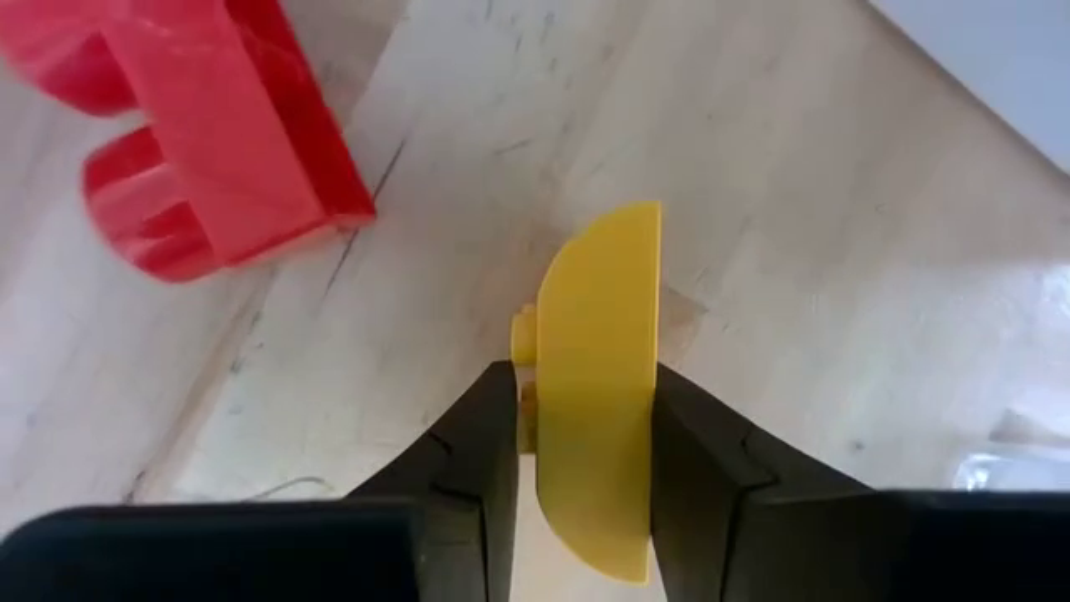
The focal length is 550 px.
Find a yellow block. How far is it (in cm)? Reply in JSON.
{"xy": [592, 320], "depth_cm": 8.6}
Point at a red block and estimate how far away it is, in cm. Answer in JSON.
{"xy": [224, 183], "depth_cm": 7.9}
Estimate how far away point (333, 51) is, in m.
0.11
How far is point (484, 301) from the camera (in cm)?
11.9
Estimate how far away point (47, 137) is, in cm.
10.4
